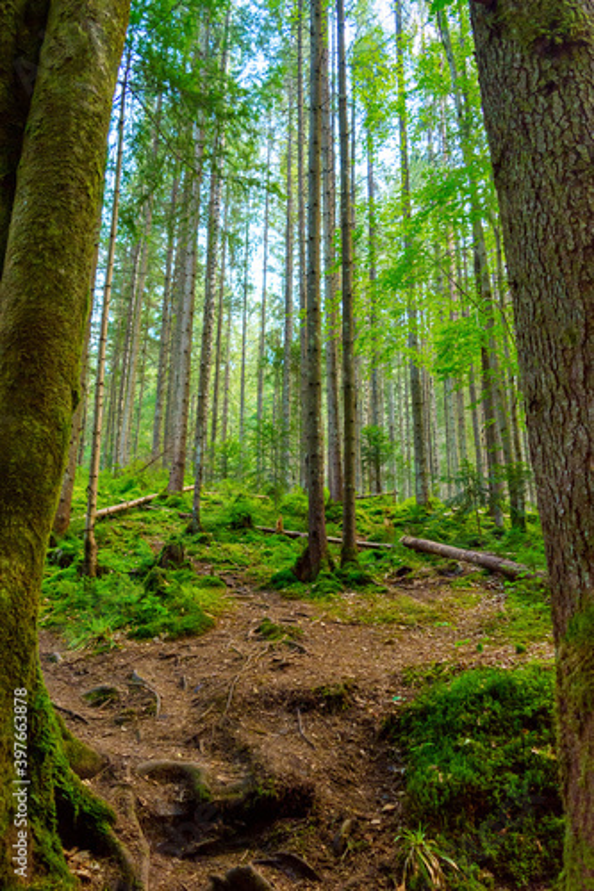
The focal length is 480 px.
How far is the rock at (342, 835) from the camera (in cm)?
265.7
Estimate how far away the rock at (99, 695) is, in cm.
424.8
